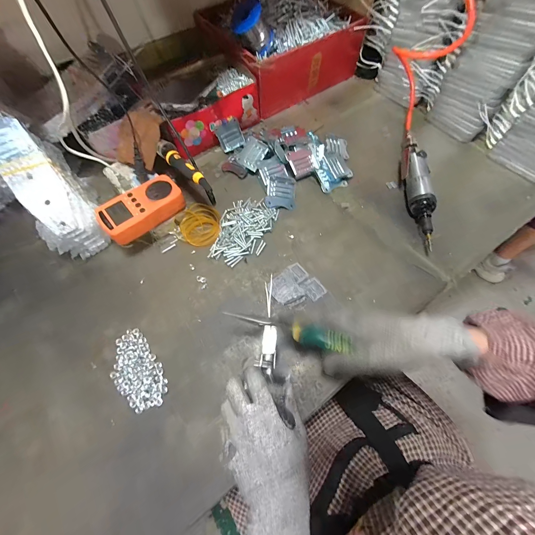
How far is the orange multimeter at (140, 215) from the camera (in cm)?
40.6
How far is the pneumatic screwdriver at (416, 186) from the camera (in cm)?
46.1
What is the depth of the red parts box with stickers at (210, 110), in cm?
52.9
